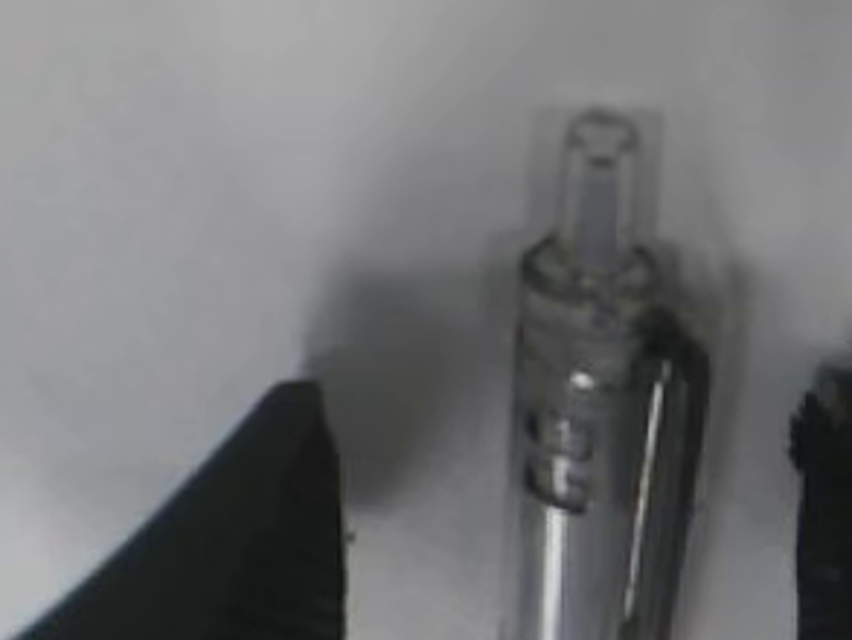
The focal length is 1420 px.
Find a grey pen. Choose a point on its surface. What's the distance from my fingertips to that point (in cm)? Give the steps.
Where the fingertips would meet: pixel (561, 418), depth ~ 12.1 cm
Grey pen: pixel (585, 481), depth ~ 11.3 cm
Ahead = object depth - fingertip depth = 11.3 - 12.1 = -0.8 cm
Right of the fingertips ~ 0.2 cm
Down from the fingertips ~ 0.3 cm
Straight-line distance = sqrt(ahead**2 + right**2 + down**2) = sqrt((-0.8)**2 + 0.2**2 + 0.3**2) = 0.9 cm
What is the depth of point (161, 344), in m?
0.120
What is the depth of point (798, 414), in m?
0.117
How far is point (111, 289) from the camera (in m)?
0.118
